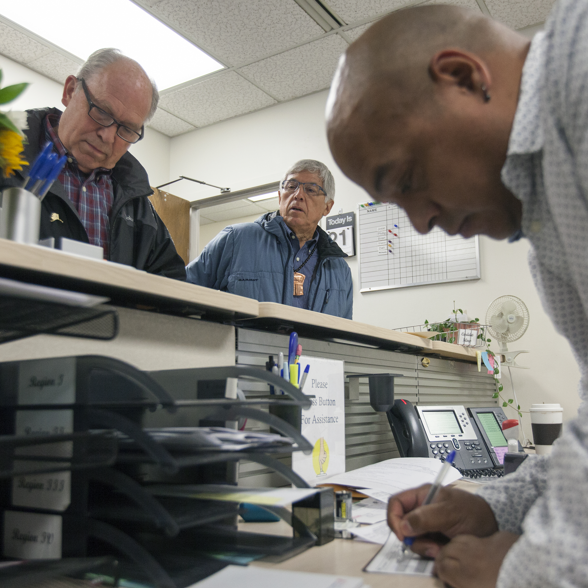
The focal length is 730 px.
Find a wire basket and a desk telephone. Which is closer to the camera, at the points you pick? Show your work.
Wire basket: pixel (452, 333), depth ≈ 243.3 cm
Desk telephone: pixel (451, 435), depth ≈ 172.4 cm
Compare the depths: 172.4 < 243.3
Answer: desk telephone
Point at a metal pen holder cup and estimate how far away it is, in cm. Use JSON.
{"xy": [14, 215], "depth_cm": 98.2}
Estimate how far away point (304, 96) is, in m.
3.47
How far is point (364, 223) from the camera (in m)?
3.25
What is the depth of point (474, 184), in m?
0.86
